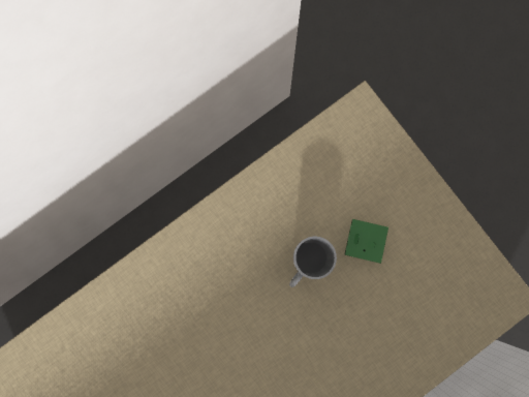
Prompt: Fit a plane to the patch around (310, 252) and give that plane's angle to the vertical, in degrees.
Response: 90

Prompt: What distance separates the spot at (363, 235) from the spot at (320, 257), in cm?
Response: 9.8

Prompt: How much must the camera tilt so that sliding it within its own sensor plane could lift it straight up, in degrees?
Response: 84

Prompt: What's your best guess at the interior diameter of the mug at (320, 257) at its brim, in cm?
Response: 7.2

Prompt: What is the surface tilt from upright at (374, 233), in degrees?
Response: 90

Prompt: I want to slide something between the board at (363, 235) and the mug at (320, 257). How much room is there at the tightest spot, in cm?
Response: 3.2

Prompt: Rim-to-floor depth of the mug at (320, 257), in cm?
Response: 10.4

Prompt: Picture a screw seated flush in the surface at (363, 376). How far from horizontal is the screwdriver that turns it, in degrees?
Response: 90

